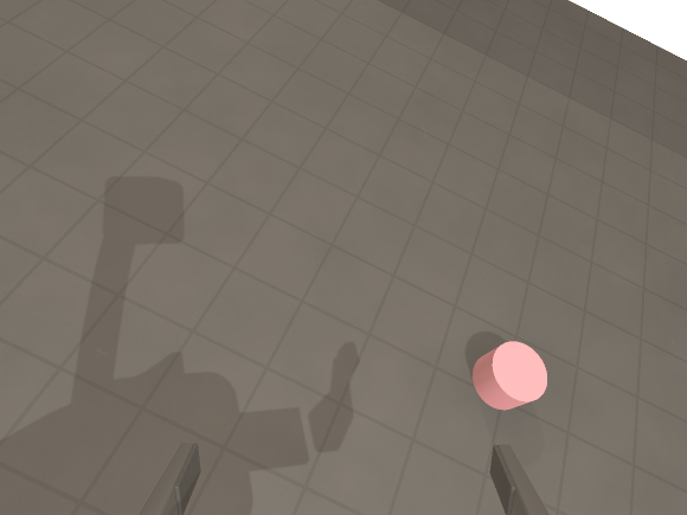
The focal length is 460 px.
* **camera proximity point (173,10) vs the cylinder at (509,375):** The cylinder at (509,375)
* **point (462,235) depth value:** 12.0 inches
* **point (445,485) range from camera:** 9.0 inches
